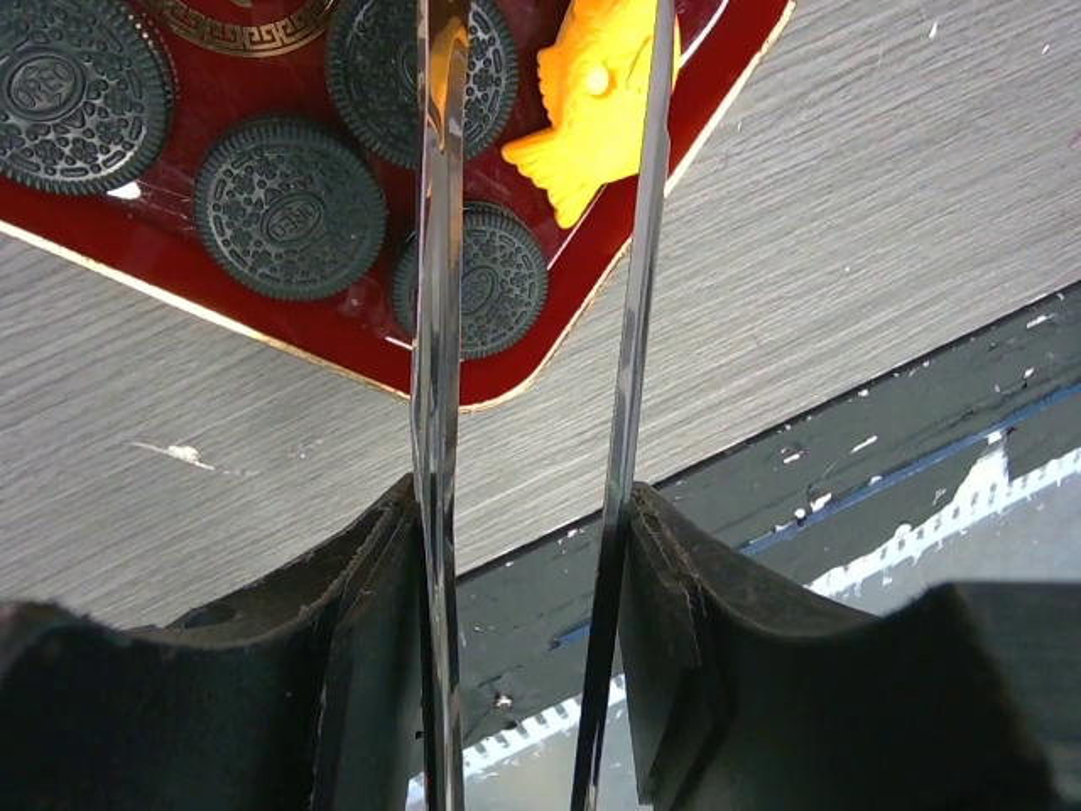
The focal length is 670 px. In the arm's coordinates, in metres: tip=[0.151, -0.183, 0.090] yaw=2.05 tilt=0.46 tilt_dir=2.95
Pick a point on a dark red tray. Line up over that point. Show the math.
Dark red tray: at (245, 63)
Going straight down, the gripper lands at: (467, 371)
Gap right in the picture: about -0.048 m
Gap up in the picture: about 0.083 m
Picture right, in the arm's axes = (cos(yaw), sin(yaw)) = (cos(2.05), sin(2.05)) = (-0.461, 0.887)
Picture up, in the arm's axes = (-sin(yaw), cos(yaw)) = (-0.887, -0.461)
Move = gap right * picture right + gap up * picture up = -0.048 * (-0.461, 0.887) + 0.083 * (-0.887, -0.461) = (-0.051, -0.081) m
Target = tip + move = (0.151, -0.183) + (-0.051, -0.081) = (0.100, -0.264) m
Length of the move = sqrt((-0.051)^2 + (-0.081)^2) = 0.096 m
Lined up to begin with (within 0.02 m)? 0.096 >= 0.02, so no
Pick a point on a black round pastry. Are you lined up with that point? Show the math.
Black round pastry: at (291, 210)
Going straight down, the gripper lands at: (467, 371)
Gap right in the picture: about -0.042 m
Gap up in the picture: about 0.051 m
Picture right, in the arm's axes = (cos(yaw), sin(yaw)) = (cos(2.05), sin(2.05)) = (-0.461, 0.887)
Picture up, in the arm's axes = (-sin(yaw), cos(yaw)) = (-0.887, -0.461)
Move = gap right * picture right + gap up * picture up = -0.042 * (-0.461, 0.887) + 0.051 * (-0.887, -0.461) = (-0.026, -0.061) m
Target = tip + move = (0.151, -0.183) + (-0.026, -0.061) = (0.125, -0.244) m
Length of the move = sqrt((-0.026)^2 + (-0.061)^2) = 0.066 m
Lined up (within 0.02 m)? 0.066 >= 0.02, so no
